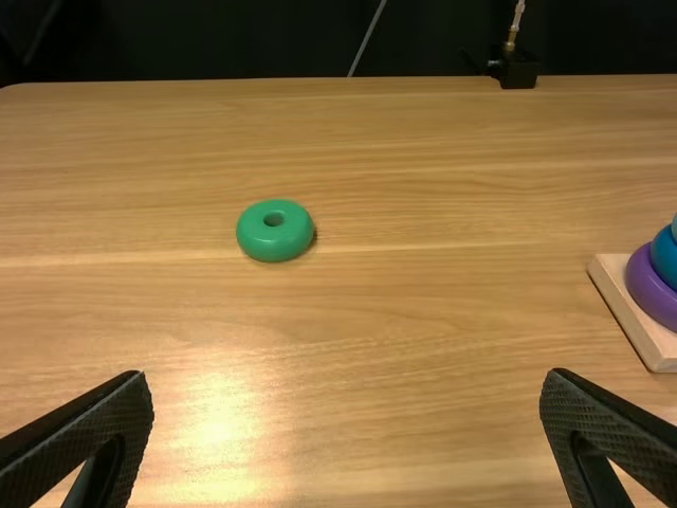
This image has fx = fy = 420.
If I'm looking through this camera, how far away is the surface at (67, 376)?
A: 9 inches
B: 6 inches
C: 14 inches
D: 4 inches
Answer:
A: 9 inches
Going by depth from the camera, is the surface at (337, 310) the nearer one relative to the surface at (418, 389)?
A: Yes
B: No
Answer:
B: No
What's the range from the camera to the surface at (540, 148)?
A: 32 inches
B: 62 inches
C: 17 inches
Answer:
C: 17 inches
